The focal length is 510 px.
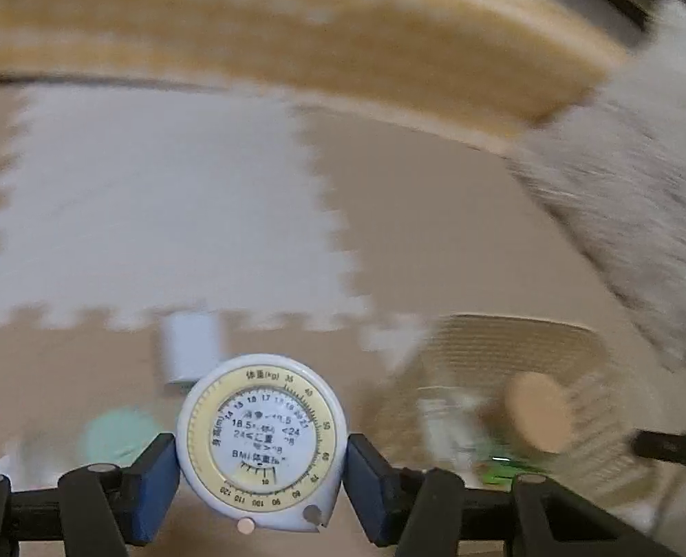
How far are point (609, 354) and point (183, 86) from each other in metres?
0.477

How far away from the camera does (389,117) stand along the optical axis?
611mm

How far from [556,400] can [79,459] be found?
0.337m

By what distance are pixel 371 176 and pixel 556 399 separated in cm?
28.8

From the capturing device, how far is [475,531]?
95mm

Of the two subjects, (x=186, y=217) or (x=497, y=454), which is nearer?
(x=497, y=454)

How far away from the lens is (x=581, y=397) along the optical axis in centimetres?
37.1

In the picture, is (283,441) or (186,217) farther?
(186,217)

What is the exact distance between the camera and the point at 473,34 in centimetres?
50.7

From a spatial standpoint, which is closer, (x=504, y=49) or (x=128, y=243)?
(x=128, y=243)

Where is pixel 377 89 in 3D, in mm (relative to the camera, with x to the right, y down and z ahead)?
(45, -220, 571)

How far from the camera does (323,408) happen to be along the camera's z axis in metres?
0.146

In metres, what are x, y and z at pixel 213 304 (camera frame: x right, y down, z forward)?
(-0.092, 0.019, 0.356)

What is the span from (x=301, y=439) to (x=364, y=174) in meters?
0.416

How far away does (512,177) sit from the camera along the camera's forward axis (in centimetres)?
66.4

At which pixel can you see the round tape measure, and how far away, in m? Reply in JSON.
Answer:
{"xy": [260, 441], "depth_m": 0.139}

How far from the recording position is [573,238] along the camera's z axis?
0.632 meters

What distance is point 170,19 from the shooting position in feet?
1.393
